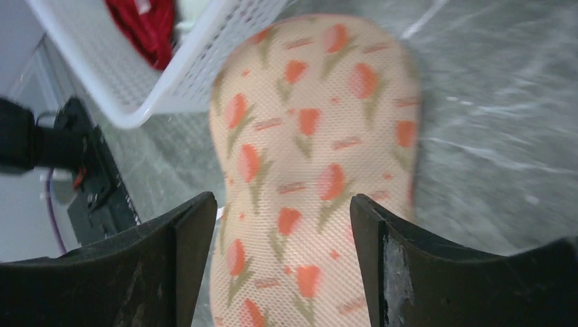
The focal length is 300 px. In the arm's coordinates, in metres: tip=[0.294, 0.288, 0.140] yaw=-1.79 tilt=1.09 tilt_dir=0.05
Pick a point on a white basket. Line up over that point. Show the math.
White basket: at (135, 92)
Spot straight below the gripper: (337, 202)
Offset right in the image ≈ -0.207 m
Offset up in the image ≈ 0.114 m
Image right, in the arm's axes = (cos(yaw), sin(yaw)) = (cos(-1.79), sin(-1.79)) = (-0.217, -0.976)
Image up, in the arm's axes = (-sin(yaw), cos(yaw)) = (0.976, -0.217)
Move = offset right × image right + offset up × image up = -0.207 × (-0.217, -0.976) + 0.114 × (0.976, -0.217) = (0.156, 0.177) m
Goal = tip + move = (0.294, 0.288) + (0.156, 0.177) = (0.450, 0.465) m
Length of the move = √(0.156² + 0.177²) = 0.236 m
Already lined up (within 0.02 m)? 0.236 ≥ 0.02, so no
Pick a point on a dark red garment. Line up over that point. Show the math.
Dark red garment: at (145, 26)
Spot straight below the gripper: (337, 202)
Offset right in the image ≈ -0.252 m
Offset up in the image ≈ 0.222 m
Image right, in the arm's axes = (cos(yaw), sin(yaw)) = (cos(-1.79), sin(-1.79)) = (-0.217, -0.976)
Image up, in the arm's axes = (-sin(yaw), cos(yaw)) = (0.976, -0.217)
Move = offset right × image right + offset up × image up = -0.252 × (-0.217, -0.976) + 0.222 × (0.976, -0.217) = (0.271, 0.198) m
Goal = tip + move = (0.294, 0.288) + (0.271, 0.198) = (0.565, 0.486) m
Length of the move = √(0.271² + 0.198²) = 0.336 m
Already lined up (within 0.02 m)? 0.336 ≥ 0.02, so no
